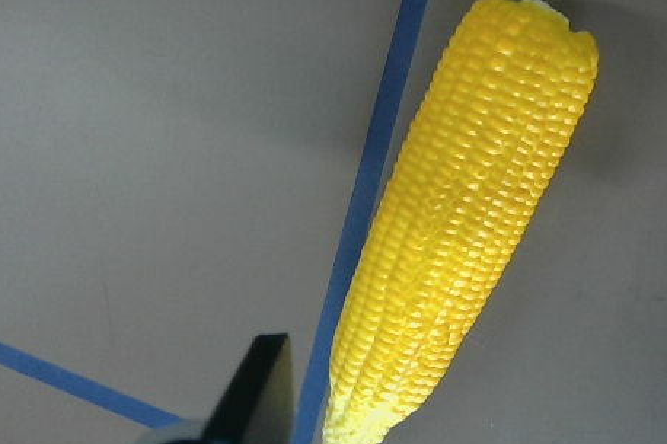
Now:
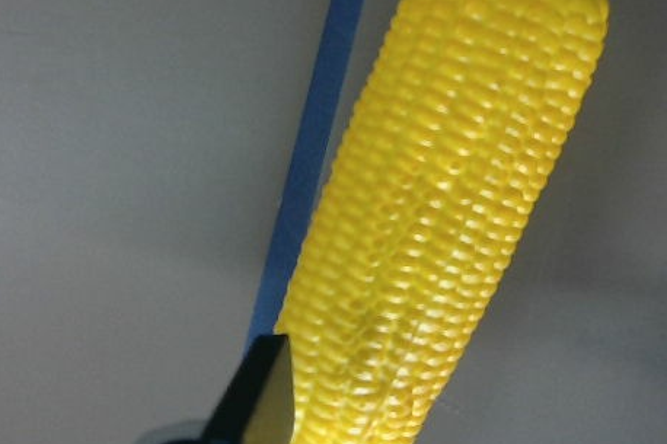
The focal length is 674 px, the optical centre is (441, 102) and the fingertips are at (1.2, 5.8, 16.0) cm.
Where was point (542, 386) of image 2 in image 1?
[546, 328]
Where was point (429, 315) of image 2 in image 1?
[461, 275]
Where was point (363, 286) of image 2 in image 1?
[416, 253]
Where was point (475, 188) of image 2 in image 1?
[495, 189]
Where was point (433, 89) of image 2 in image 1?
[466, 119]
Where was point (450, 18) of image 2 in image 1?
[479, 69]
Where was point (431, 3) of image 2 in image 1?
[467, 56]
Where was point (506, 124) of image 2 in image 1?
[517, 145]
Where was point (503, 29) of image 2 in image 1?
[516, 79]
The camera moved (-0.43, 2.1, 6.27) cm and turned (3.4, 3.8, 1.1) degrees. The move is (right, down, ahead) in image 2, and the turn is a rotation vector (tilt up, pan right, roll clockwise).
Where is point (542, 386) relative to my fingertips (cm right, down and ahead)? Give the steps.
Same point in image 1: (546, 328)
Lens distortion: small
Corrected for the turn = (546, 328) rotated by (-3.4, -3.8, -1.1) degrees = (507, 370)
Disparity in x = 507 − 542 = -35 px
Pixels from centre = 507 − 441 = 66 px
Depth = (focal length × move right − pixels from centre × move ahead) / disparity = (674 × (-0.43) − 66 × 6.27) / (-35) = (-289.82 − 413.82) / (-35) = -703.64 / (-35) = 20.1 cm
Right of the camera = (x − centre x) × depth / focal length = (542 − 441) × 20.1 / 674 = 3.0 cm
Down from the camera = (y − centre y) × depth / focal length = (386 − 102) × 20.1 / 674 = 8.5 cm
Offset = (right, down, depth) − fingertips = (3.0, 8.5, 20.1) − (1.2, 5.8, 16.0) = (1.8, 2.7, 4.1) cm
Between the fingers? no
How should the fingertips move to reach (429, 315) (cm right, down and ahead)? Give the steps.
Same point in image 1: (461, 275)
Lens distortion: small
Corrected for the turn = (461, 275) rotated by (-3.4, -3.8, -1.1) degrees = (420, 318)
Disparity in x = 420 − 429 = -9 px, too small to triangulate
Depth ≈ 15.2 cm
Right of the camera = (x − centre x) × depth / focal length = (429 − 441) × 15.2 / 674 = -0.3 cm
Down from the camera = (y − centre y) × depth / focal length = (315 − 102) × 15.2 / 674 = 4.8 cm
Offset = (right, down, depth) − fingertips = (-0.3, 4.8, 15.2) − (1.2, 5.8, 16.0) = (-1.5, -1.0, -0.8) cm
Between the fingers? maybe
